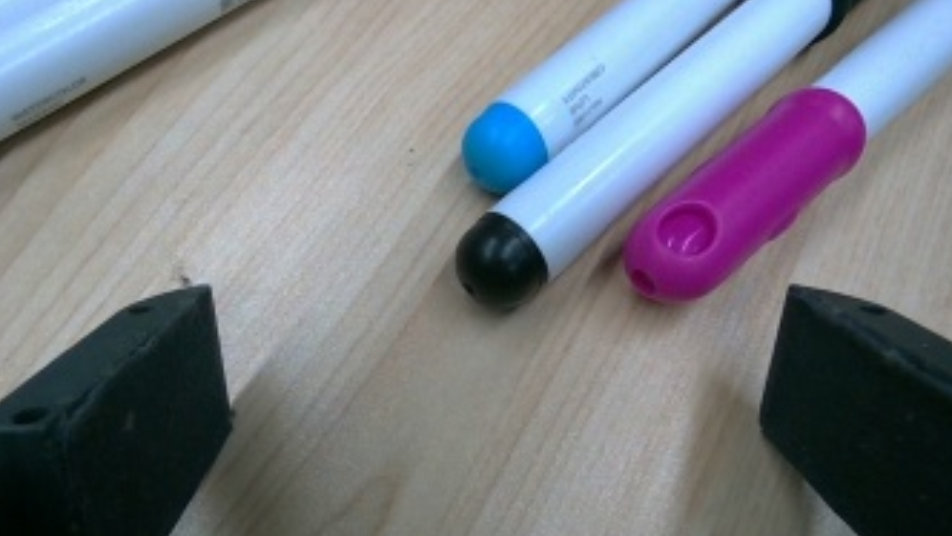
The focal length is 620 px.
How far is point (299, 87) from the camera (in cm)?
12.6
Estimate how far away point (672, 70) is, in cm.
11.1
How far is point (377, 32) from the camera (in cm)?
13.2
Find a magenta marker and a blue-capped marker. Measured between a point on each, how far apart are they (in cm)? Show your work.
Magenta marker: pixel (738, 199), depth: about 9.5 cm
Blue-capped marker: pixel (609, 58), depth: about 11.0 cm
Gap in the image plane: about 3.2 cm
Depth gap = 11.0 - 9.5 = 1.5 cm
Distance = sqrt(gap in the image plane^2 + depth gap^2) = sqrt(3.2^2 + 1.5^2) = 3.5 cm
